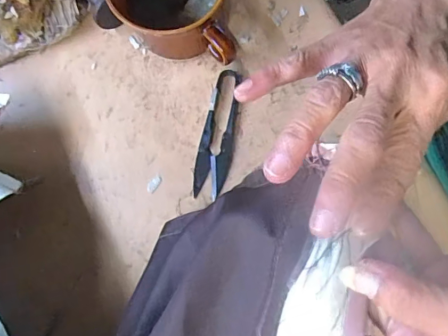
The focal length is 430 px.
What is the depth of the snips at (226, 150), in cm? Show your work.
Opposite edges: (238, 71), (211, 200)
Actual size ≈ 10.1 cm
Apparent size = √((238 − 211)² + (200 − 71)²) = 132 px
Depth = focal length × actual size ÷ apparent size = 430 × 10.1 ÷ 132 = 32.9 cm
